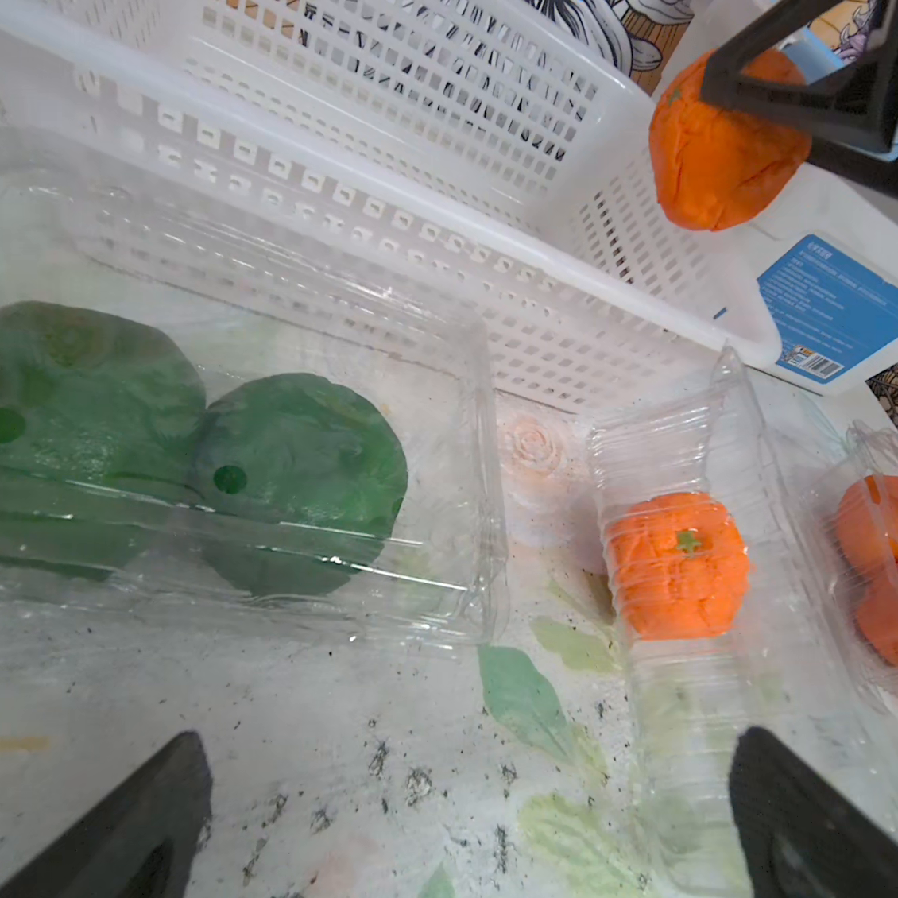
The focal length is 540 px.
Prompt: If the container at (221,283) were dragged vertically to the bottom of the photo, would the bottom-left quarter contain it?
Response: Yes.

Prompt: If a marble started at the container at (221,283) and rolled straight toward the left edge of the photo, would it cross the photo's centre line?
Response: No.

